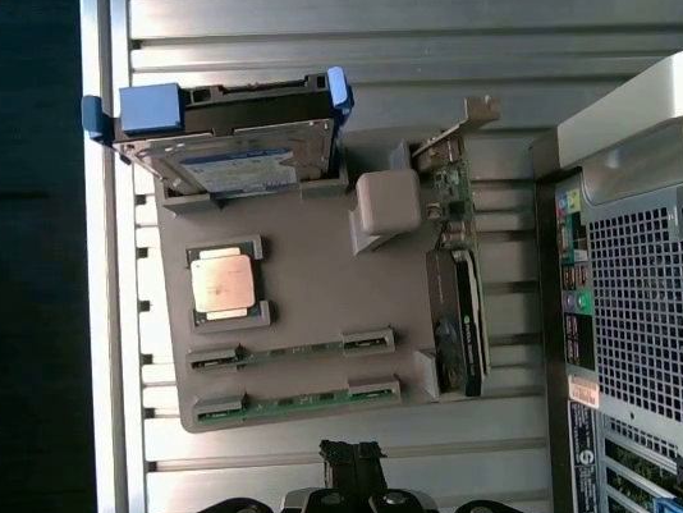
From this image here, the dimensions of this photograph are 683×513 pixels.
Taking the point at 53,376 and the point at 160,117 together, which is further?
the point at 53,376

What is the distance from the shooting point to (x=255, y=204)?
1.222 ft

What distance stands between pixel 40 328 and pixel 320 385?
109.7 cm

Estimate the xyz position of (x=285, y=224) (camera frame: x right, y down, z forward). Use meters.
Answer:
(-0.041, -0.024, 0.373)

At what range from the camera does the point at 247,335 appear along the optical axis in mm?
366

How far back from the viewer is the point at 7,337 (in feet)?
3.904

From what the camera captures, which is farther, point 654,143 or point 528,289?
point 528,289

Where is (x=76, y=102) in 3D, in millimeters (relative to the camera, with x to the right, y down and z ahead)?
(-659, -382, 1232)

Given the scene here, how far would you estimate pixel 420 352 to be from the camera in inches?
14.31

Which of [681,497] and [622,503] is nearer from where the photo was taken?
[681,497]

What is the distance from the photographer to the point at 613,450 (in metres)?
0.348

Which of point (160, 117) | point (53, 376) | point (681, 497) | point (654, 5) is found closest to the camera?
point (160, 117)

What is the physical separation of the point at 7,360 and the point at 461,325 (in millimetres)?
1268

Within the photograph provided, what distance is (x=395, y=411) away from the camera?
37.7cm

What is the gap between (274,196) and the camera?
1.226 feet

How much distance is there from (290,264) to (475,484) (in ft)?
0.710

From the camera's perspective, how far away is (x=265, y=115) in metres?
0.227

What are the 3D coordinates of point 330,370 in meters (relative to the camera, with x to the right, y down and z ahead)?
(-0.008, 0.083, 0.367)

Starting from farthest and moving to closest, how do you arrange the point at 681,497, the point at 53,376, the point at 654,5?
the point at 53,376 > the point at 654,5 > the point at 681,497

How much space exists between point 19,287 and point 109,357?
1.031 metres

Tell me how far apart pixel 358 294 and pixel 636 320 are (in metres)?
0.177

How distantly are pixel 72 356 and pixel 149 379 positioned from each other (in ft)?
3.209

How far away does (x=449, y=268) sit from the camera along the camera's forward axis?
0.310 meters
